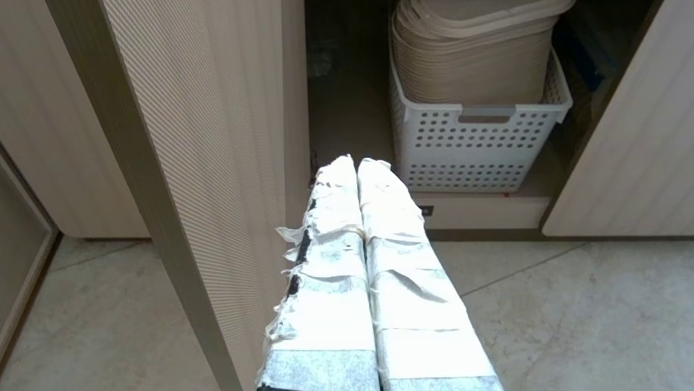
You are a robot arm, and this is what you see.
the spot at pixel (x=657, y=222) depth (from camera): 85.4 cm
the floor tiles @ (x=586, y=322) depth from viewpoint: 82.3 cm
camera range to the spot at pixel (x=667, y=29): 57.9 cm
